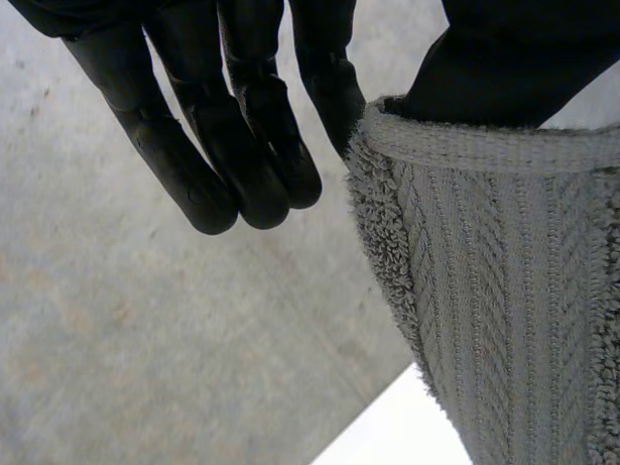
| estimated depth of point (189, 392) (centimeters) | 65.8 |
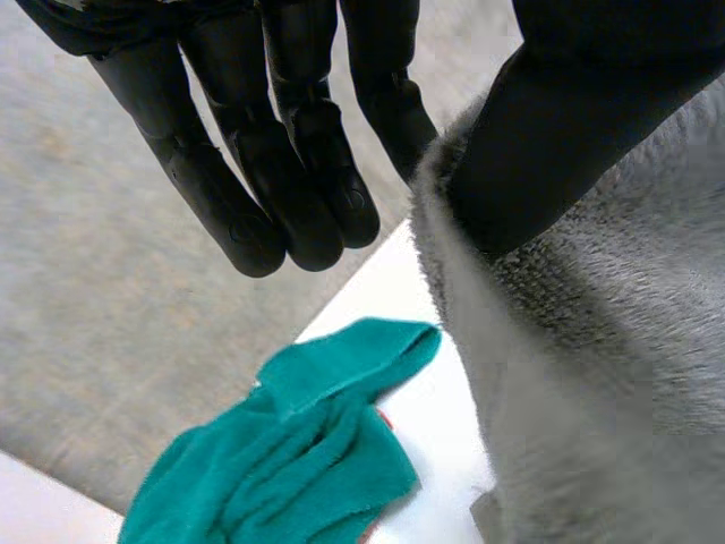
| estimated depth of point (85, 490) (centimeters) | 60.4 |
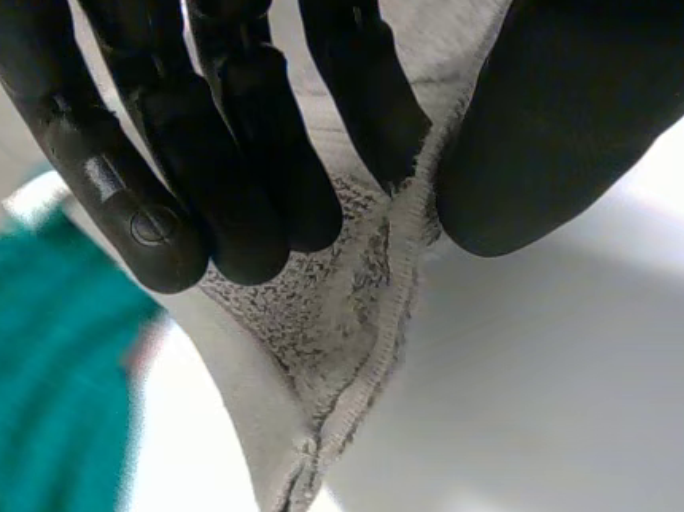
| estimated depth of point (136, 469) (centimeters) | 27.1 |
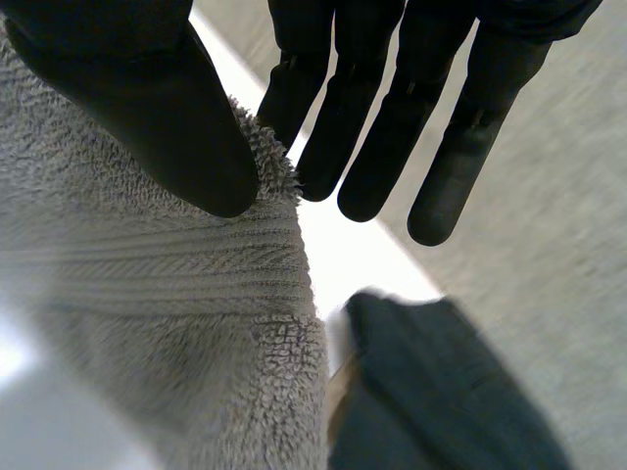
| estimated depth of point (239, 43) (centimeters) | 70.3 |
